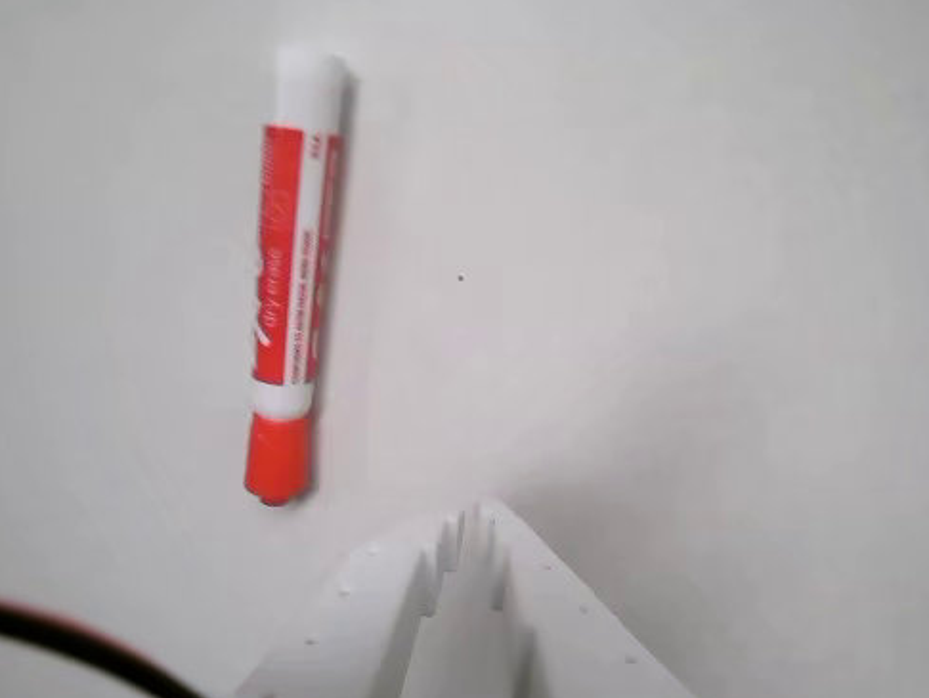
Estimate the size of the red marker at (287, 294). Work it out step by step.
Real size ≈ 13.0 cm
Edge pixels: (269, 503), (310, 50)
Size in pixels = √((310 − 269)² + (503 − 50)²) = 455 px
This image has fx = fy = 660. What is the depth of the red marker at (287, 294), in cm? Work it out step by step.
Distance from the camera = focal length × real size ÷ size in pixels = 660 × 13.0 ÷ 455 = 18.9 cm
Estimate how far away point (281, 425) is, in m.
0.203
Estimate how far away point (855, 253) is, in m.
0.181
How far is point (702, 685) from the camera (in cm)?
22.3
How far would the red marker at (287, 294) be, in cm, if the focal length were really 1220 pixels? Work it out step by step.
Distance from the camera = focal length × real size ÷ size in pixels = 1220 × 13.0 ÷ 455 = 34.9 cm
